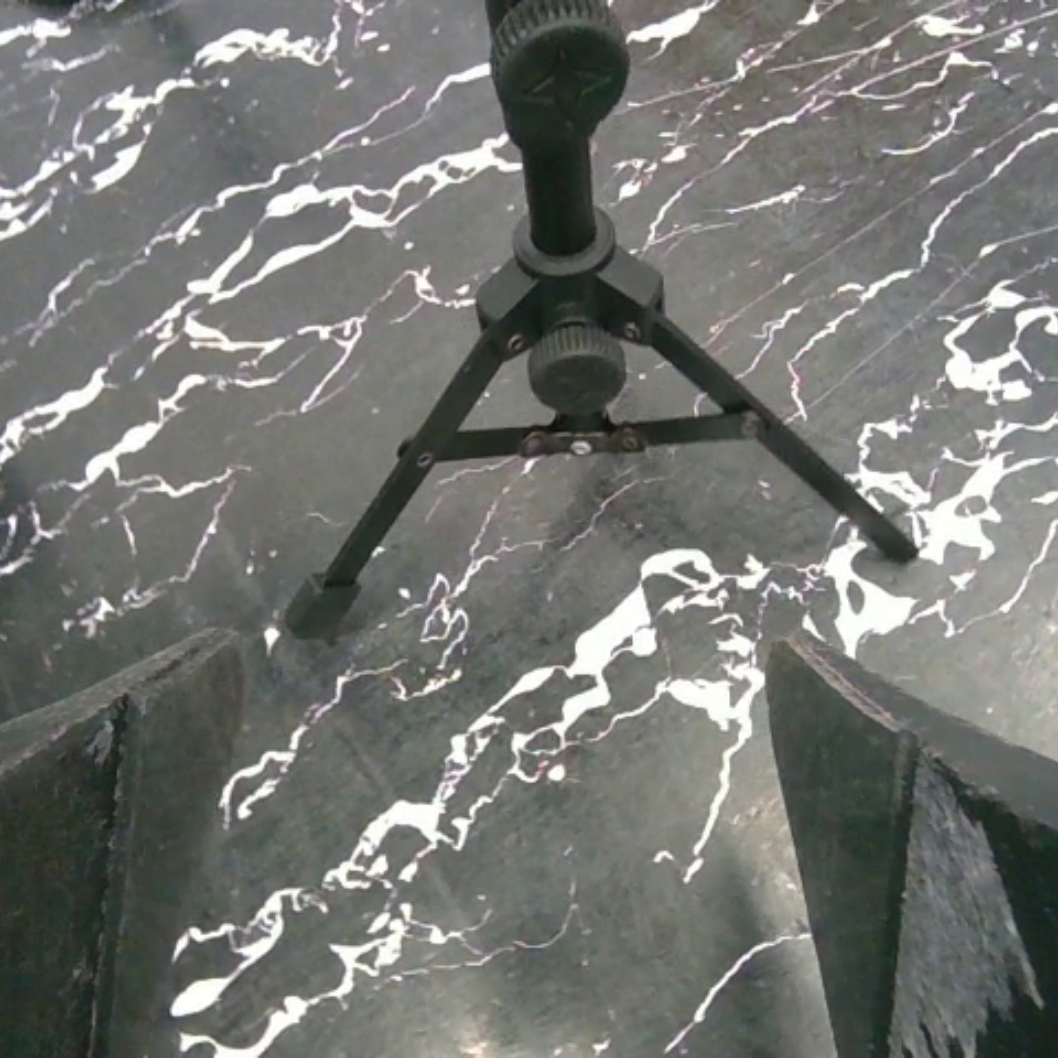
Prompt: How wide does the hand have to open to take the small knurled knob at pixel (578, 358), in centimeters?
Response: around 2.1 cm

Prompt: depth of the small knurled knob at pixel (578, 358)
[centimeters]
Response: around 20.6 cm

